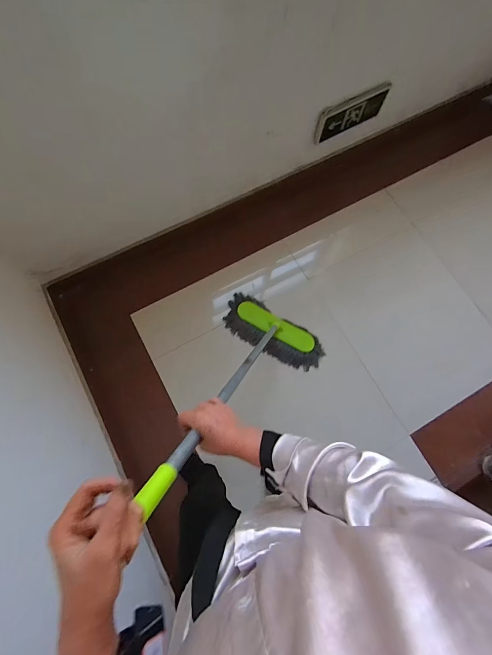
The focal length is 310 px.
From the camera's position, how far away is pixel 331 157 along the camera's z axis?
151.5cm

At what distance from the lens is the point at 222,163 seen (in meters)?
1.325

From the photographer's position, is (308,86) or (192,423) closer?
(192,423)

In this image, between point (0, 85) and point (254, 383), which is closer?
point (0, 85)

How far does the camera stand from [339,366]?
4.445 ft

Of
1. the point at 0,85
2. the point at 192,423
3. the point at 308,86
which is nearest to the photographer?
the point at 192,423

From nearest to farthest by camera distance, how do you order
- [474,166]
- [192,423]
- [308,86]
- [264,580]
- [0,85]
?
[264,580]
[192,423]
[0,85]
[308,86]
[474,166]

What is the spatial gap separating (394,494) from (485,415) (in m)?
1.340

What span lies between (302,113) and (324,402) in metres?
1.220

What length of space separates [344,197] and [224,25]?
0.966m

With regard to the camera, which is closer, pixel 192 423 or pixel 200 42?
pixel 192 423

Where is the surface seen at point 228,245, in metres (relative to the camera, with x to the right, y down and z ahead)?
(-0.089, -0.416, 1.563)

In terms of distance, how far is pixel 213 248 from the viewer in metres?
1.543

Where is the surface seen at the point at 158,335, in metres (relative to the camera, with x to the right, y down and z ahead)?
(-0.390, 0.034, 1.377)

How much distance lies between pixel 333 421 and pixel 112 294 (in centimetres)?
110.6

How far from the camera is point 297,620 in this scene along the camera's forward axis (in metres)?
0.191

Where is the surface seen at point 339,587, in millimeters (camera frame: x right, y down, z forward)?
(63, 175, 207)

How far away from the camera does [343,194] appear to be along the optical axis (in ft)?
5.547

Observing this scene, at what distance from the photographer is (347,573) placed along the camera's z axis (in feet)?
0.707

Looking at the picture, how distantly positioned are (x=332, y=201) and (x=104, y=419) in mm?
1559

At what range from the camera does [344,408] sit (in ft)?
4.268

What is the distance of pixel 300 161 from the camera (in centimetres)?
144.7

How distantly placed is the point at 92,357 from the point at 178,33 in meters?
1.214
